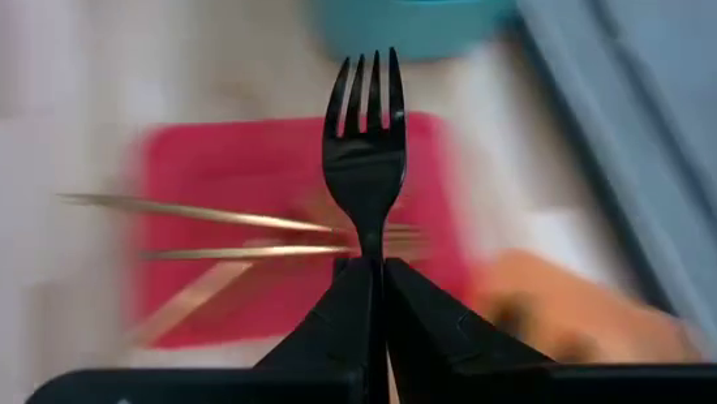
A straight line from the dark fork @ 366,159 to the spot at pixel 307,189 would be 20.0 cm long.
A straight line from the spot at pixel 630,270 to the spot at pixel 0,362 would be 43.0 cm long.
A straight line from the spot at pixel 236,48 to the spot at pixel 373,140 would be 27.6 cm long.
A straight line from the spot at pixel 330,3 to the spot at pixel 39,162 would be 23.3 cm long.
The distance from the camera to the dark fork @ 366,159 is 11.0 cm.
Seen from the camera, the spot at pixel 39,162 lies at a depth of 28.9 cm.
The photo places the spot at pixel 630,270 at a depth of 32.2 cm.
The z-distance from the camera to the spot at pixel 236,48 is 34.3 cm.
